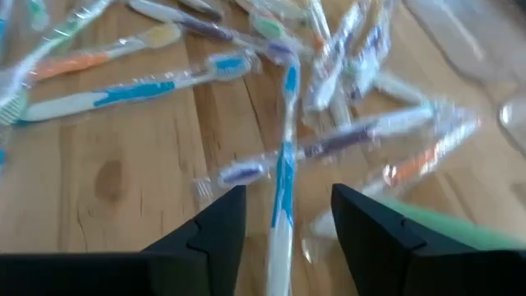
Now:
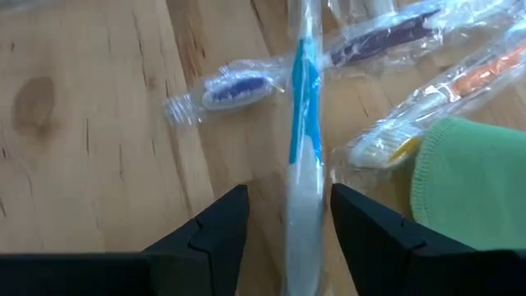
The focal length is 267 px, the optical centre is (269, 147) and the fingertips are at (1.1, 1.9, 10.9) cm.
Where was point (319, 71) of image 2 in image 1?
[294, 164]
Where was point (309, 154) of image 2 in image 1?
[284, 222]
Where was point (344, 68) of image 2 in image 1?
[313, 161]
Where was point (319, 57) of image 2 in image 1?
[294, 154]
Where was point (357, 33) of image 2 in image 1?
[323, 137]
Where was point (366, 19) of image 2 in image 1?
[331, 128]
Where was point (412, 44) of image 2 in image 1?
[360, 145]
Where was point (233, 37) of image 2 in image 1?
[240, 137]
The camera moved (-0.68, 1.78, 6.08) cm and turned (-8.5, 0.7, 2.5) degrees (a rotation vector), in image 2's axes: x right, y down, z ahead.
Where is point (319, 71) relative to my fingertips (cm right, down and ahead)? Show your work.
Same point in image 1: (294, 164)
Lens distortion: small
Without the rotation = (294, 164) rotated by (8.5, -0.7, -2.5) degrees = (291, 123)
Parallax in y = 123 − 71 = 52 px
Pixels from centre = 123 − 147 = -24 px
Depth = (focal length × move down − pixels from centre × move ahead) / parallax = (267 × 1.78 − (-24) × 6.08) / 52 = (475.26 − (-145.92)) / 52 = 621.18 / 52 = 11.9 cm
Right of the camera = (x − centre x) × depth / focal length = (319 − 269) × 11.9 / 267 = 2.2 cm
Down from the camera = (y − centre y) × depth / focal length = (71 − 147) × 11.9 / 267 = -3.4 cm
From the fingertips = (right, down, depth) − fingertips = (2.2, -3.4, 11.9) − (1.1, 1.9, 10.9) = (1.1, -5.3, 1.0) cm
If I closed now, would that point be between the fingertips? no
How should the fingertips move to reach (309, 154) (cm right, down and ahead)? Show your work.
Same point in image 1: (284, 222)
Lens distortion: small
Without the rotation = (284, 222) rotated by (8.5, -0.7, -2.5) degrees = (283, 180)
Parallax in x = 283 − 309 = -26 px
Pixels from centre = 283 − 269 = 14 px
Depth = (focal length × move right − pixels from centre × move ahead) / parallax = (267 × (-0.68) − 14 × 6.08) / (-26) = (-181.56 − 85.12) / (-26) = -266.68 / (-26) = 10.3 cm
Right of the camera = (x − centre x) × depth / focal length = (309 − 269) × 10.3 / 267 = 1.5 cm
Down from the camera = (y − centre y) × depth / focal length = (154 − 147) × 10.3 / 267 = 0.3 cm
From the fingertips = (right, down, depth) − fingertips = (1.5, 0.3, 10.3) − (1.1, 1.9, 10.9) = (0.4, -1.6, -0.6) cm
If I closed now, would that point be between the fingertips? maybe
